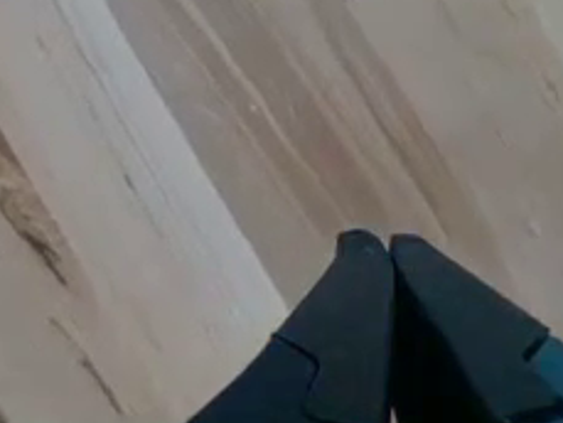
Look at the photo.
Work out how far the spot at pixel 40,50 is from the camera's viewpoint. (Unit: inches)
Estimated at 8.2 in.
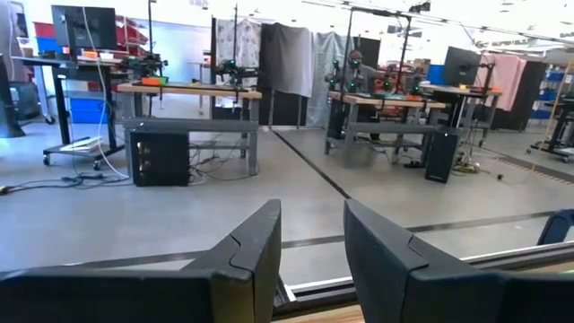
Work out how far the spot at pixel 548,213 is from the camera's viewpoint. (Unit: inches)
Estimated at 108.7 in.
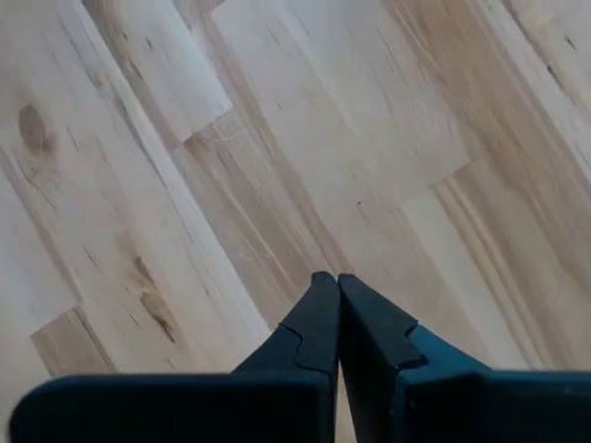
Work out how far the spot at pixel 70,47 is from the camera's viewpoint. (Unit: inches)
Estimated at 8.9 in.
